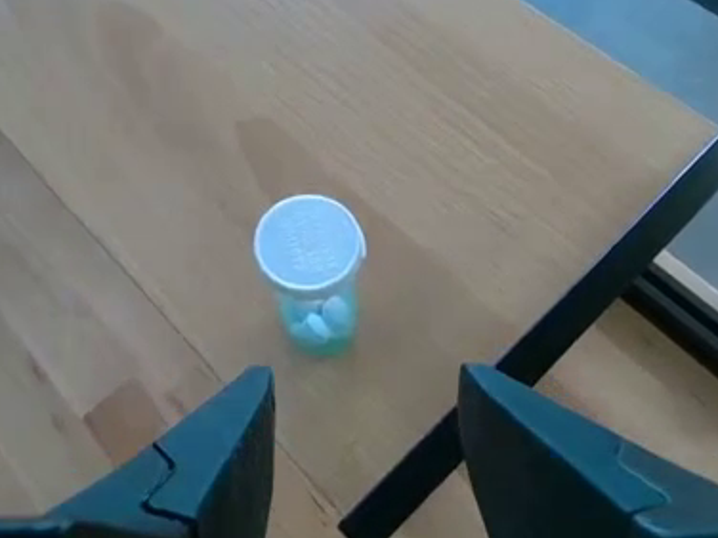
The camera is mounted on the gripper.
Input: The white cap at (308,233): how wide? Measure in mm.
Output: Approx. 27 mm.
